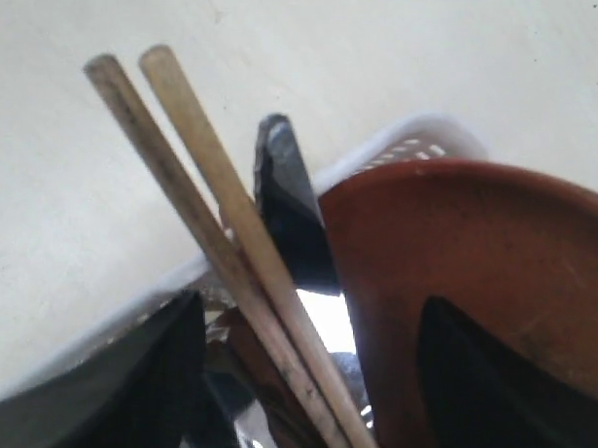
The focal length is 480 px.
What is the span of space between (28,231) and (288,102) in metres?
0.112

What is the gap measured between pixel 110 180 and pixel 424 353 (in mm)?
132

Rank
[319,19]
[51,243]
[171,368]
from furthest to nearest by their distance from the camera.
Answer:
[319,19] → [51,243] → [171,368]

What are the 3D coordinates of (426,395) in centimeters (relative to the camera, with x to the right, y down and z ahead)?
(3.0, 4.0, 11.5)

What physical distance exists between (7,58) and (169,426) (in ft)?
0.500

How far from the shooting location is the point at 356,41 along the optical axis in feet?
0.702

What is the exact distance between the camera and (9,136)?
0.177m

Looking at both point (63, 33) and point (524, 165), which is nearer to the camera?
point (63, 33)

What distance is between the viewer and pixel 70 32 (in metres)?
0.183

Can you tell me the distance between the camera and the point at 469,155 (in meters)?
0.227

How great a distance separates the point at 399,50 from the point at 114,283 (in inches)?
6.26

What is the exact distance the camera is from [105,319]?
0.597 ft

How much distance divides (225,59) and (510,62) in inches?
5.51

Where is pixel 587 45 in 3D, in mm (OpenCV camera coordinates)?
(149, -93, 247)

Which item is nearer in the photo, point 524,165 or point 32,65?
point 32,65

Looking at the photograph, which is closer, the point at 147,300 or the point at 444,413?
the point at 444,413

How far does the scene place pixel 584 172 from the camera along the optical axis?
244 millimetres

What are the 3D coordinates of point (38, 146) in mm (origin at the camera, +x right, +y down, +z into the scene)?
(-97, -29, 179)

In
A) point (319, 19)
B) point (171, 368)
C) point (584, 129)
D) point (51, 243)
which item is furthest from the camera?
point (584, 129)

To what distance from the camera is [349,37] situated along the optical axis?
21.3 cm

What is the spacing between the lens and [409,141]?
0.220 meters

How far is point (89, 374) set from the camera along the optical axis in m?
0.079

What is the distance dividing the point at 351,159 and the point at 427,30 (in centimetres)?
7.4
